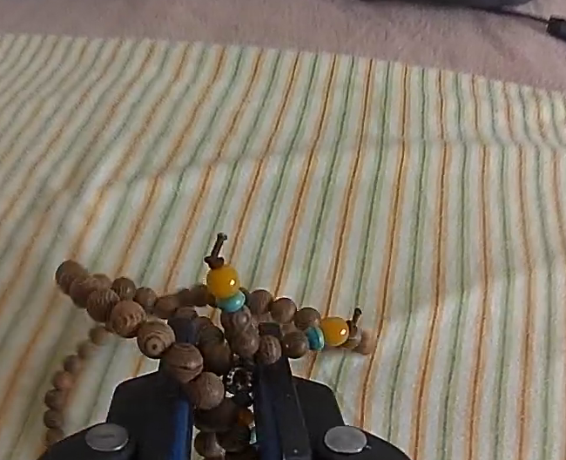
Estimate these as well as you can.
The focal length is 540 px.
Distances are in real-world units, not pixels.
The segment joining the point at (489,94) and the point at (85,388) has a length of 23.0 cm.
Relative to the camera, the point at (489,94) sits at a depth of 25.7 cm.
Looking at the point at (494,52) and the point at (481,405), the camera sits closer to the point at (481,405).
